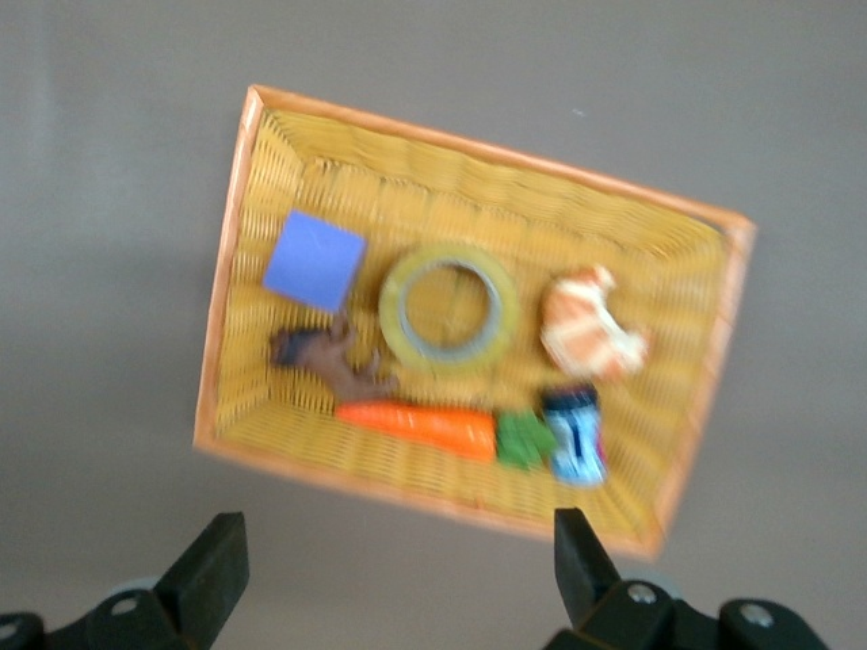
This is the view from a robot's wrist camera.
Q: how far till the fingertips are even with the yellow woven tray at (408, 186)
In meters, please. Tell me briefly.
A: Estimated 0.299 meters.
Q: How far do I shift left or right to line up with the small can? In meters, please. Tell me briefly.
A: Approximately 0.127 meters to the right.
Q: find the forward offset of the carrot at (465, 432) from the fingertips along the tool axis
In meters, please. Tell me briefly.
A: The carrot: 0.274 meters.
Q: How much farther forward along the gripper's axis is the small can than the fingertips? In meters, please. Tell me briefly.
A: Approx. 0.265 meters.
Q: Tell me whether the carrot is left or right of the end effector. Tell me briefly.
A: Right.
